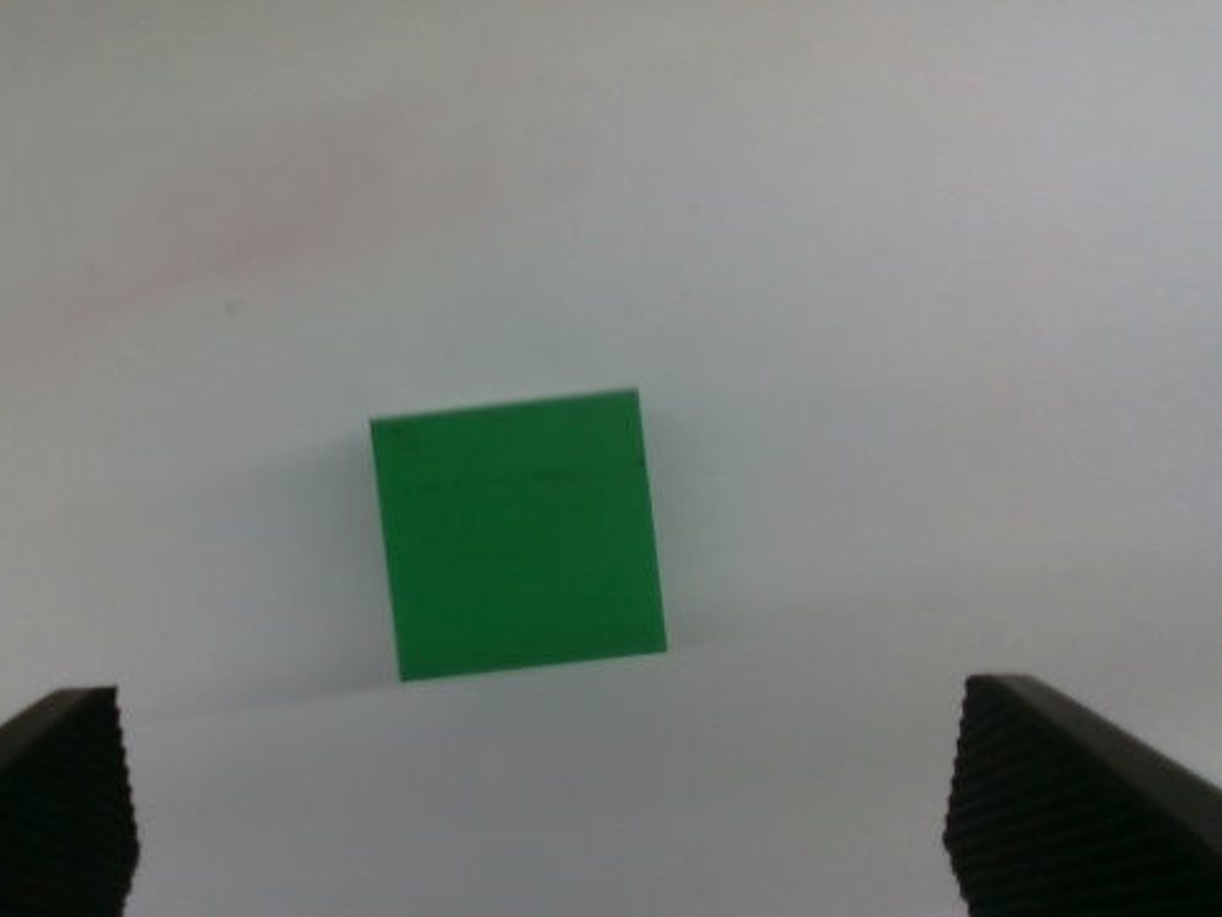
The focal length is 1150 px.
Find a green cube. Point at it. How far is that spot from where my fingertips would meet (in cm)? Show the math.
Where the fingertips would meet: at (555, 775), depth: about 11.9 cm
Green cube: at (510, 480), depth: about 21.7 cm
Forward = object depth - fingertip depth = 21.7 - 11.9 = 9.8 cm
Right of the fingertips: about -0.2 cm
Down from the fingertips: about -2.9 cm
Total distance = sqrt(forward^2 + right^2 + down^2) = sqrt(9.8^2 + (-0.2)^2 + (-2.9)^2) = 10.2 cm
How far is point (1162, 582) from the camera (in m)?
0.26
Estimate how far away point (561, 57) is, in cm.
26.3
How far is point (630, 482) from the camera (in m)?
0.22
